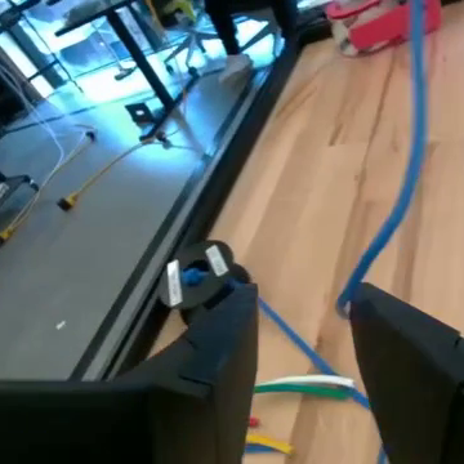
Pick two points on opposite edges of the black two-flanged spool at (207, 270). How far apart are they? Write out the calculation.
Real size: about 6.6 cm
Edges: (164, 302), (232, 253)
Size in pixels = sqrt((232 - 164)^2 + (302 - 253)^2) = 84 px
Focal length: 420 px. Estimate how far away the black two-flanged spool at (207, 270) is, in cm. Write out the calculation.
Distance from the camera = focal length * real size / size in pixels = 420 * 6.6 / 84 = 33.0 cm
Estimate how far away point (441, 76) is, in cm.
43.6
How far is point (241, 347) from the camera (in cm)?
7.7
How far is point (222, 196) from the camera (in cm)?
44.8
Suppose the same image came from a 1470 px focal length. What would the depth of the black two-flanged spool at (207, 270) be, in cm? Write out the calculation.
Distance from the camera = focal length * real size / size in pixels = 1470 * 6.6 / 84 = 115.5 cm
